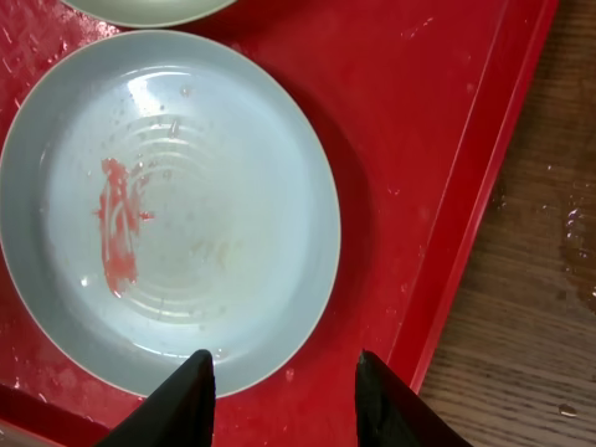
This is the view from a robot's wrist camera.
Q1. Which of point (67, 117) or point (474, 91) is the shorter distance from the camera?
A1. Point (474, 91).

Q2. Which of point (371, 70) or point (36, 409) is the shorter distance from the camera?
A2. Point (371, 70).

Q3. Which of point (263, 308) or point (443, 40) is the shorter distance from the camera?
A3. Point (443, 40).

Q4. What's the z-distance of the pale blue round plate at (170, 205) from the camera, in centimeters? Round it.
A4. 21 cm.

